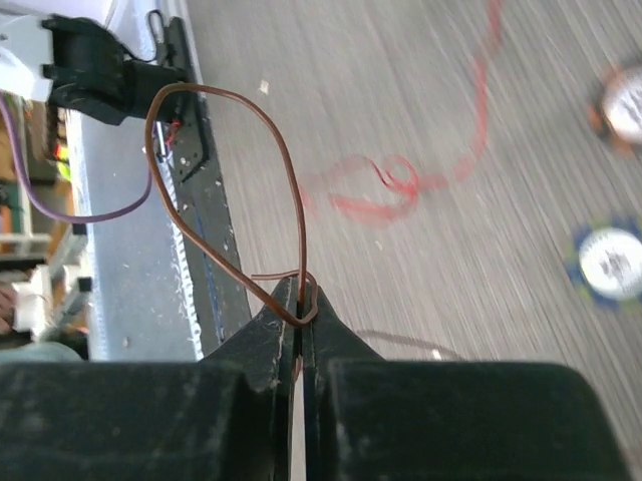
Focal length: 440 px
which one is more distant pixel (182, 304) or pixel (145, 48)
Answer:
Pixel (145, 48) is more distant.
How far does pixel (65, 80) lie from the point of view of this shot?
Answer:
Approximately 15.6 inches.
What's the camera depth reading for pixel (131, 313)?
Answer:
Somewhere near 25.9 inches.
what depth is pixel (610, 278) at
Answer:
It's about 7.8 inches away.
